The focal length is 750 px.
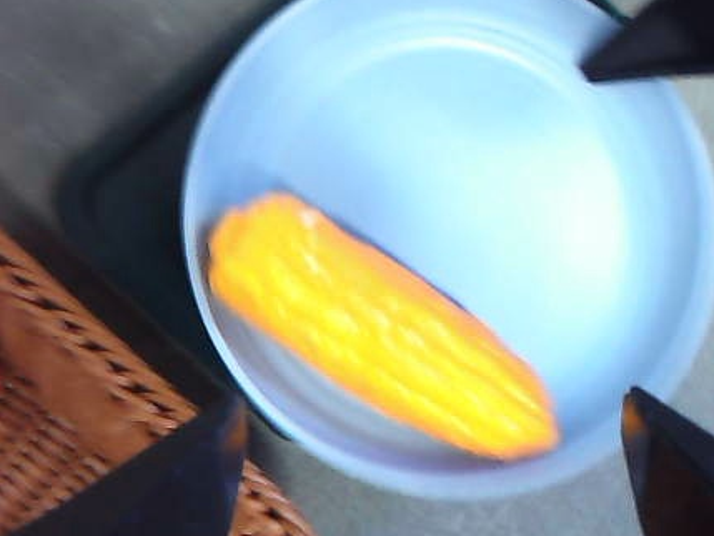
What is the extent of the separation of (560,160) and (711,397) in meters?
0.14

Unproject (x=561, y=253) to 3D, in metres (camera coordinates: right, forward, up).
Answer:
(0.092, 0.331, 0.006)

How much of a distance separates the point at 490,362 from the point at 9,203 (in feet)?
0.71

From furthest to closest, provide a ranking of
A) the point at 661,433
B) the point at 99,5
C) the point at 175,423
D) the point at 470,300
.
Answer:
the point at 99,5
the point at 470,300
the point at 175,423
the point at 661,433

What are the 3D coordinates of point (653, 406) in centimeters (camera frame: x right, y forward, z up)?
(4.4, 11.1, -2.1)

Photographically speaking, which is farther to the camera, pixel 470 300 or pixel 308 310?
pixel 470 300

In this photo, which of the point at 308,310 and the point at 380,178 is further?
the point at 380,178

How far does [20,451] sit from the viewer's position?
1.047 feet

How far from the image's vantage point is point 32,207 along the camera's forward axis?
342 mm

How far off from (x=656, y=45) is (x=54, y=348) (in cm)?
24.6

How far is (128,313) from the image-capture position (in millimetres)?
336

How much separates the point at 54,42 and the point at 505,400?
256 millimetres

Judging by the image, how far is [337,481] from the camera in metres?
0.34

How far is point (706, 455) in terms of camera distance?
3.71 inches

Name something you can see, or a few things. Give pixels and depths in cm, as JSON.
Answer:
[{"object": "flat black tray", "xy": [109, 198], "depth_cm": 34.3}, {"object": "brown wicker basket", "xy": [34, 350], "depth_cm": 29.7}, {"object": "light-blue plate", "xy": [558, 163], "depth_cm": 33.4}, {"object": "yellow-orange corn", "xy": [376, 325], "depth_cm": 28.2}]

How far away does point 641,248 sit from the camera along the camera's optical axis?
0.33 m

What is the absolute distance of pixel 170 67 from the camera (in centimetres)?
35.9

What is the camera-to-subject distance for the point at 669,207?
1.052ft
